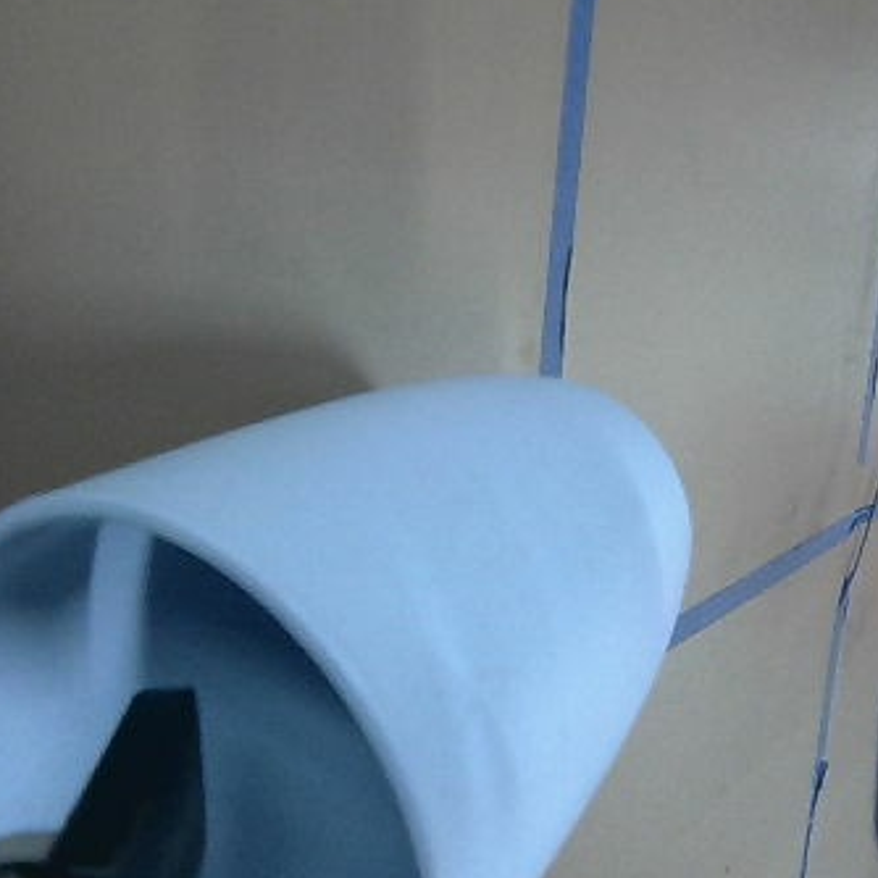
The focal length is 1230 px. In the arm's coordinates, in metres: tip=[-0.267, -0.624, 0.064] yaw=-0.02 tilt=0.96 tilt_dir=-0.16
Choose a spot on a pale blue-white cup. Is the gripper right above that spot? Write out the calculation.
Pale blue-white cup: at (411, 590)
Spot straight below the gripper: (541, 714)
Offset right in the image ≈ -0.018 m
Offset up in the image ≈ 0.025 m
Image right, in the arm's axes = (cos(yaw), sin(yaw)) = (cos(-0.02), sin(-0.02)) = (1.000, -0.020)
Image up, in the arm's axes = (-sin(yaw), cos(yaw)) = (0.020, 1.000)
Move = offset right × image right + offset up × image up = -0.018 × (1.000, -0.020) + 0.025 × (0.020, 1.000) = (-0.017, 0.025) m
New position = tip + move = (-0.267, -0.624) + (-0.017, 0.025) = (-0.284, -0.599) m
Distance to move = √((-0.017)² + 0.025²) = 0.030 m
Lined up (within 0.02 m)? 0.030 ≥ 0.02, so no
